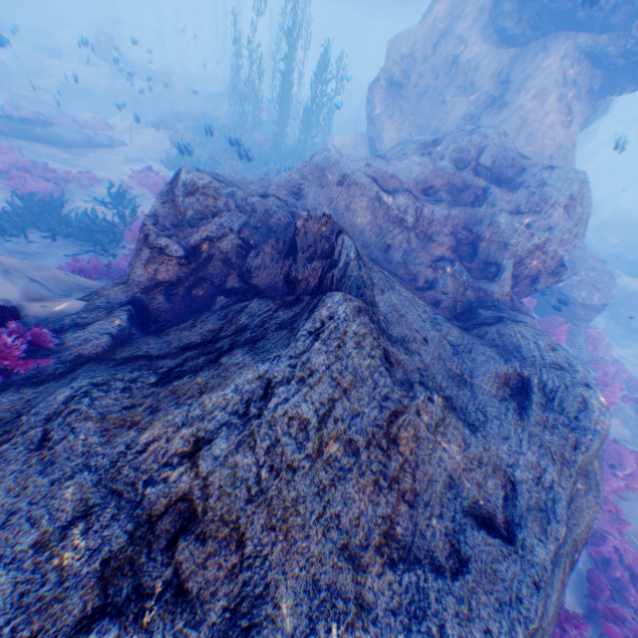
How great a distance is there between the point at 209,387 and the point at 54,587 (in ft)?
5.25

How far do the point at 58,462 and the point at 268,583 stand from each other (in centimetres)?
187

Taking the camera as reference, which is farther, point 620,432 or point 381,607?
point 620,432

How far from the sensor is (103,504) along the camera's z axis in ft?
7.82

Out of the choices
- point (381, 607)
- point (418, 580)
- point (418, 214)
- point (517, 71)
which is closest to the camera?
point (381, 607)

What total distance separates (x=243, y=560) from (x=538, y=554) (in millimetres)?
2833

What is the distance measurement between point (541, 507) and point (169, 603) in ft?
11.9

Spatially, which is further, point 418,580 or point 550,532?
point 550,532

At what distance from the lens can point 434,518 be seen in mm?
3039

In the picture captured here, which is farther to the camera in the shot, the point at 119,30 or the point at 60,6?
the point at 60,6

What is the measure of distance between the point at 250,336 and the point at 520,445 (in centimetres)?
346

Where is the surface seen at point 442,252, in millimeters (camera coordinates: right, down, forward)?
(2893, -1558, 7496)

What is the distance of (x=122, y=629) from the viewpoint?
2.02 m

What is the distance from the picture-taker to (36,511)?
2.24m

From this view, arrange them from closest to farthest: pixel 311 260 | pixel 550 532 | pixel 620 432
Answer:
pixel 550 532 → pixel 311 260 → pixel 620 432

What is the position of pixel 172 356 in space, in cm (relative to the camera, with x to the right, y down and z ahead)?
(-173, 44, 377)

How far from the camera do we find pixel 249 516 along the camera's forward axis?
8.23 feet

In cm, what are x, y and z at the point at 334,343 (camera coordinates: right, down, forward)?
(16, 25, 333)

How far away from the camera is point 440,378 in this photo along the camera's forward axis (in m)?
4.28

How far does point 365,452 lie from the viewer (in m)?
3.02

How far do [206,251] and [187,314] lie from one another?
1144 mm

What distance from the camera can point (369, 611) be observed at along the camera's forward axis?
244 centimetres

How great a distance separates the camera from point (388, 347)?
3.83m
